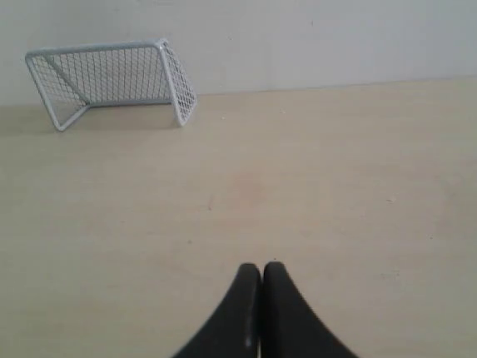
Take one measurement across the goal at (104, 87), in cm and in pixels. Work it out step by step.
Actual size ~ 20.9 cm
Edges: (39, 93), (188, 81)
Size in pixels = sqrt((188 - 39)**2 + (93 - 81)**2) = 149 px
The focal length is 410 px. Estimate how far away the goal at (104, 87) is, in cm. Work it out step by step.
Depth = focal length * actual size / size in pixels = 410 * 20.9 / 149 = 57.5 cm
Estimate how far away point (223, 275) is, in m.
0.341
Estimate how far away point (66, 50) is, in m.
0.546
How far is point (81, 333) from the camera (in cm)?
31.2
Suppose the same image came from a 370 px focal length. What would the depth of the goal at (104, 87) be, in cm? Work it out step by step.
Depth = focal length * actual size / size in pixels = 370 * 20.9 / 149 = 51.9 cm
